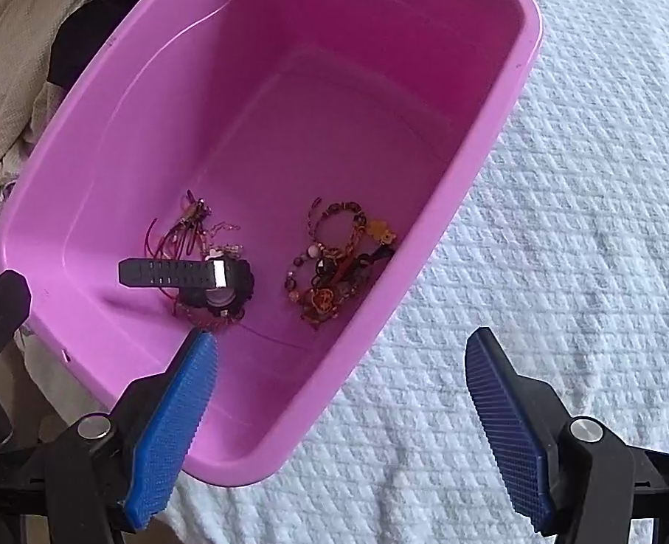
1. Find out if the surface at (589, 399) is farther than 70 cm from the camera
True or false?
false
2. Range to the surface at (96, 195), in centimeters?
about 33 cm
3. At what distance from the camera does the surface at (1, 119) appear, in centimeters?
about 68 cm
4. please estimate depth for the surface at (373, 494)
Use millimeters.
about 389 mm
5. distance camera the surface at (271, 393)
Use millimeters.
about 397 mm
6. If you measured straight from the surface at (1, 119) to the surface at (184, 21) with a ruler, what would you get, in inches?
about 26 in
